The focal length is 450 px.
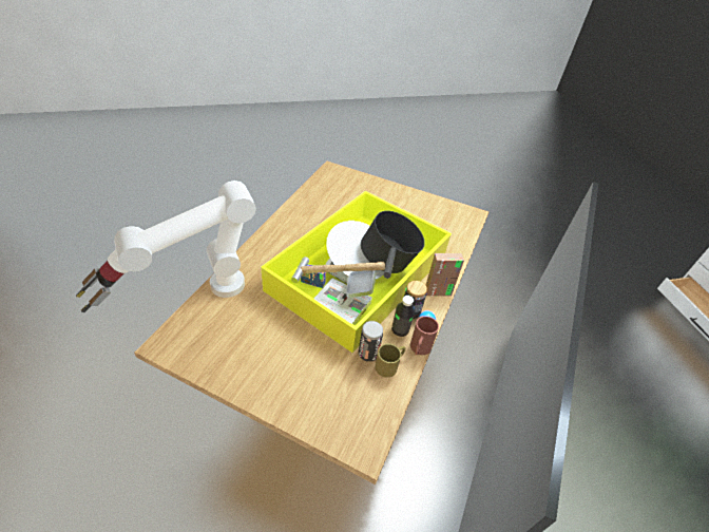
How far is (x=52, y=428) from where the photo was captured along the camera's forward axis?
1.829 meters

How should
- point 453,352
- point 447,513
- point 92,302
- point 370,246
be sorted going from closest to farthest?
point 92,302
point 370,246
point 447,513
point 453,352

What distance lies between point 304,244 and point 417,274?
0.422 m

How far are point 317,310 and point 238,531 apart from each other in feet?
3.007

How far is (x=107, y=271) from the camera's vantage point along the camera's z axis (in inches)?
49.85

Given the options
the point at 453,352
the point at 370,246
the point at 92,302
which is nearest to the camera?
the point at 92,302

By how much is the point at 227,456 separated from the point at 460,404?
1057 millimetres

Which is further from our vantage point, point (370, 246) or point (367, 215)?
point (367, 215)

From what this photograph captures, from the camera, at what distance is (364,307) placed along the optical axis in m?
1.517

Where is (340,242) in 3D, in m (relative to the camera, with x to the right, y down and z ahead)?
(-0.052, -0.086, 1.634)

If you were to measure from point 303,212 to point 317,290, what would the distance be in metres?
0.458

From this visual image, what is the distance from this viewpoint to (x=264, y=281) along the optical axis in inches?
60.24

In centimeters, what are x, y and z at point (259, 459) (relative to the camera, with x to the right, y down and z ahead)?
(-39.3, 79.7, 182.4)

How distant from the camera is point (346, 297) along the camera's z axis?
1541mm

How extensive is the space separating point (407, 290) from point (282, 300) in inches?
16.75

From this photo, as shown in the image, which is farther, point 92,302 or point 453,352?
point 453,352

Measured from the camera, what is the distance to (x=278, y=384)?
4.321 feet

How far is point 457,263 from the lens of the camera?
1.520 m

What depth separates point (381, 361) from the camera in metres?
1.328

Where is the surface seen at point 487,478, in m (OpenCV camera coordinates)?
(0.454, 0.725, 1.552)

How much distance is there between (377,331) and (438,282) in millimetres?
364

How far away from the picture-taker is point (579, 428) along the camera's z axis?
206.7 cm
